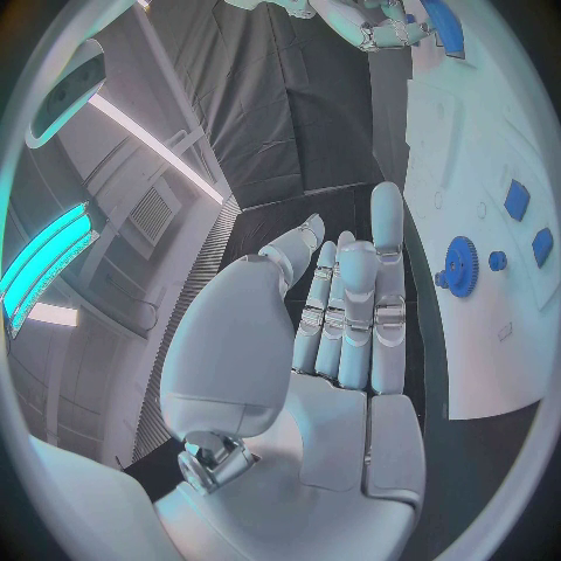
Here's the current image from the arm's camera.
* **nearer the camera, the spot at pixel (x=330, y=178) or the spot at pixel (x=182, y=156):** the spot at pixel (x=330, y=178)
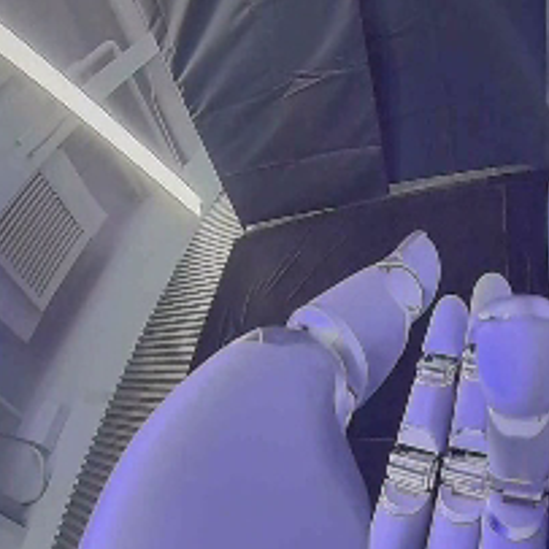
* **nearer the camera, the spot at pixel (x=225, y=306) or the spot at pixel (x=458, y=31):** the spot at pixel (x=458, y=31)
